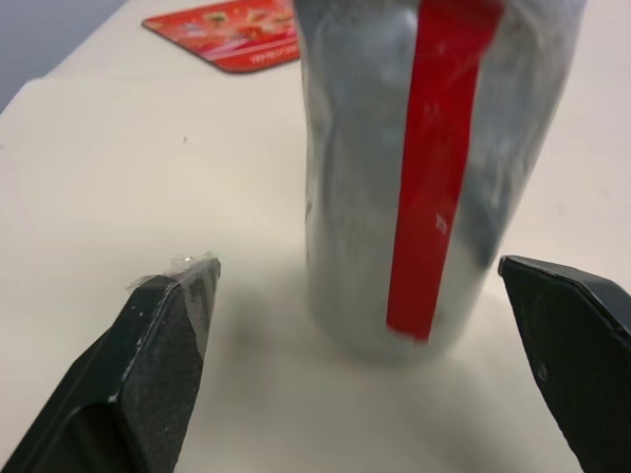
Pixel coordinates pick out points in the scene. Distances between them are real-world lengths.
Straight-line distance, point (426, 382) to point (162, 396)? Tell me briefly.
My estimate is 7 centimetres.
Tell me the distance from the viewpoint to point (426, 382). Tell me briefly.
11 centimetres, roughly.
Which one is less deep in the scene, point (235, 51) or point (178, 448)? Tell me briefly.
The closer one is point (178, 448).
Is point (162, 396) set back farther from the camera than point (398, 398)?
No.
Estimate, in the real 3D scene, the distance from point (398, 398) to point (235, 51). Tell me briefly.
Looks like 34 centimetres.
